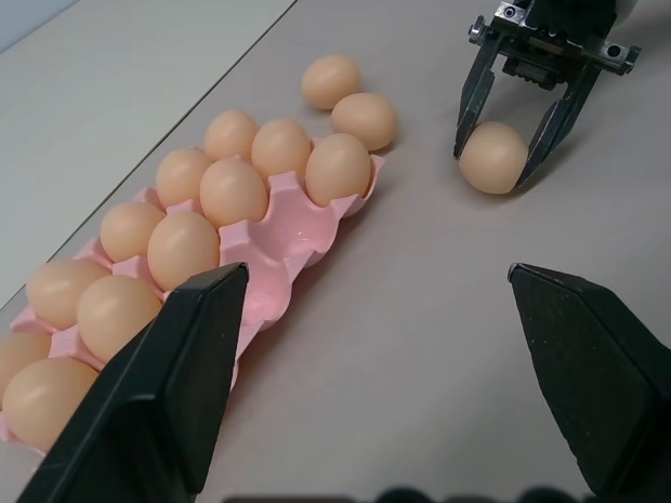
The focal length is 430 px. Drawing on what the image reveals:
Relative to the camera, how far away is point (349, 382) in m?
0.191

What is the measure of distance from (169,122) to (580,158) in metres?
0.306

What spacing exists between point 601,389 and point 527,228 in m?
0.164

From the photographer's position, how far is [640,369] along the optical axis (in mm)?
61

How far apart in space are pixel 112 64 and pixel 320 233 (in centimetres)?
37.4

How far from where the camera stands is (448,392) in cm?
17.9

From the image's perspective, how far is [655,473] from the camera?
0.201ft

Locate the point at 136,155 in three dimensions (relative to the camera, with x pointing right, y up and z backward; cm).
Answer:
(-15.6, 7.6, -33.6)

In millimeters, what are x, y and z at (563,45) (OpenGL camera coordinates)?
(114, 103, -212)

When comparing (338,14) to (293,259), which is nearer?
(293,259)

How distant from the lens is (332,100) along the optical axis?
1.040 ft

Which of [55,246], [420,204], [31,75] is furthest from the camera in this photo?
[31,75]

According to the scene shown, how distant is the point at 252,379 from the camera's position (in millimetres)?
203

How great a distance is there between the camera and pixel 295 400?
0.191 metres

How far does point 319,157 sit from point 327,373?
0.370 feet

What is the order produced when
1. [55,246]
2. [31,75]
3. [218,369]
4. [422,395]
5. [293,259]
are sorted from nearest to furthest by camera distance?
[218,369] < [422,395] < [293,259] < [55,246] < [31,75]

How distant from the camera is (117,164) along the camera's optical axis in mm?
333

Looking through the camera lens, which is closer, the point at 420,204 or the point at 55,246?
the point at 420,204

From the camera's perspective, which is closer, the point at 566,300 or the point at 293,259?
the point at 566,300

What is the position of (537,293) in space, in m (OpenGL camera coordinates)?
(0.044, -0.009, -0.093)

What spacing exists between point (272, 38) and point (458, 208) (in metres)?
0.289

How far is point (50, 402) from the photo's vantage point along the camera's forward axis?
0.181 metres
